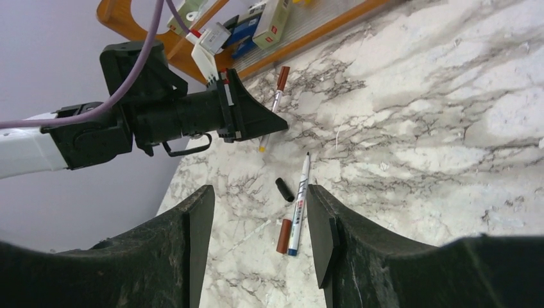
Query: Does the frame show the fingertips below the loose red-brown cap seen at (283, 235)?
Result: no
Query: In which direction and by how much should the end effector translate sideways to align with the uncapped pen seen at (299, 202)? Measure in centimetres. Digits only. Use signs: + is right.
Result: 3.9
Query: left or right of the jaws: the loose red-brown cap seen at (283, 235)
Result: right
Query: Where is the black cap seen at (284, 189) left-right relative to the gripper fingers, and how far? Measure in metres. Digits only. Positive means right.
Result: 0.022
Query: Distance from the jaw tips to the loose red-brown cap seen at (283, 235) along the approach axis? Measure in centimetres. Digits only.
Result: 6.4
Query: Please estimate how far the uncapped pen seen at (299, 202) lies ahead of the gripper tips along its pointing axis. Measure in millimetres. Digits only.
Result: 96
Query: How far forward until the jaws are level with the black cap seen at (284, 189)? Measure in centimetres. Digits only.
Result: 12.4
